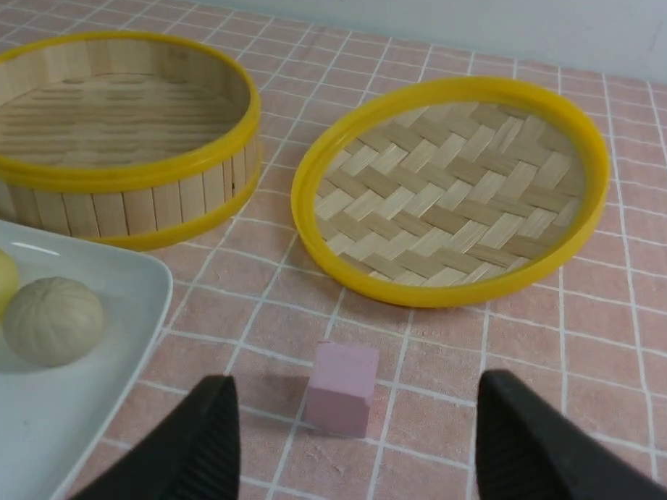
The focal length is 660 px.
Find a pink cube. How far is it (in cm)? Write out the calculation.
Position in the image: (340, 392)
Edges: (333, 432), (347, 344)
Span in the image = sqrt((347 - 333)**2 + (432 - 344)**2) = 89 px
Actual span ~ 4.8 cm
Distance from the camera = focal length * actual span / span in the image = 660 * 4.8 / 89 = 35.6 cm
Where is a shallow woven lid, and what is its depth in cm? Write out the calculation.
Position in the image: (449, 195)
Edges: (314, 210), (584, 179)
Span in the image = sqrt((584 - 314)**2 + (210 - 179)**2) = 272 px
Actual span ~ 19.2 cm
Distance from the camera = focal length * actual span / span in the image = 660 * 19.2 / 272 = 46.6 cm
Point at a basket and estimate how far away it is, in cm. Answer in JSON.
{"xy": [104, 119], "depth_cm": 54.0}
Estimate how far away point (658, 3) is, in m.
0.679
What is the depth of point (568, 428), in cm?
9.4
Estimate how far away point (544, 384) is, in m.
0.393
